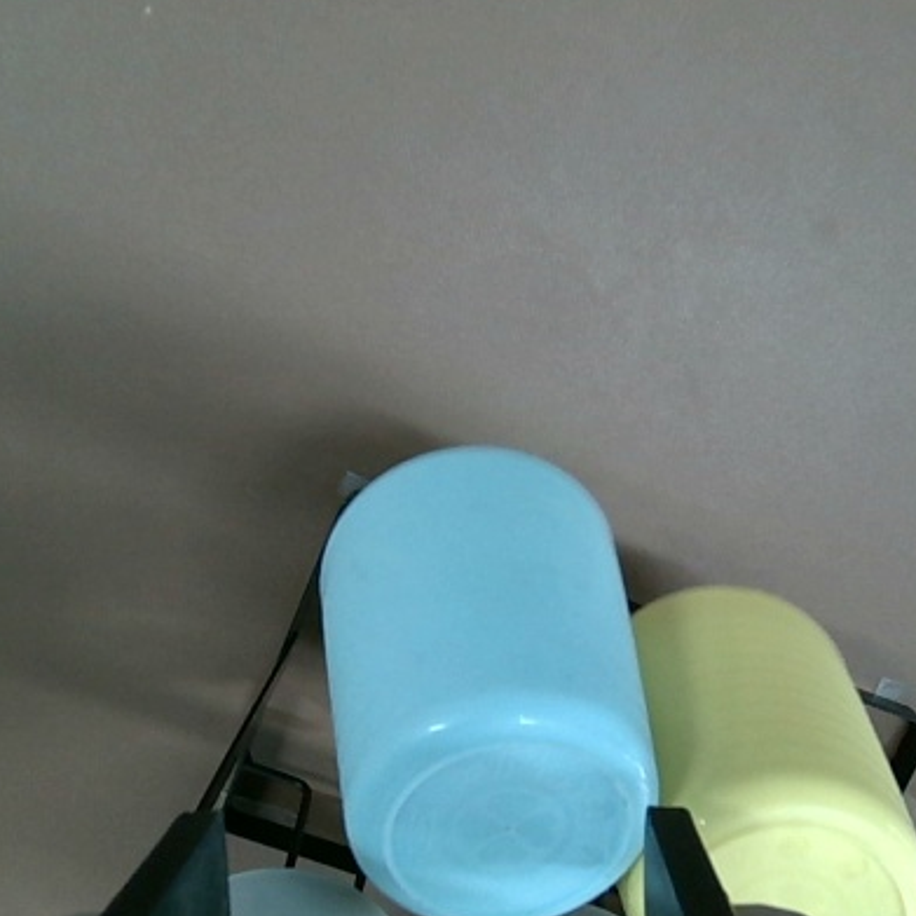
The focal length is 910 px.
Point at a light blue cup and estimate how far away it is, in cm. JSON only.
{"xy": [495, 753], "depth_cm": 16.9}
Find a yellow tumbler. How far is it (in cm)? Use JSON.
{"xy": [771, 757], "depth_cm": 16.9}
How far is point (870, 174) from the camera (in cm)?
29.8
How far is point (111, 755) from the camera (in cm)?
32.7
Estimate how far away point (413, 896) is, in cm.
18.2
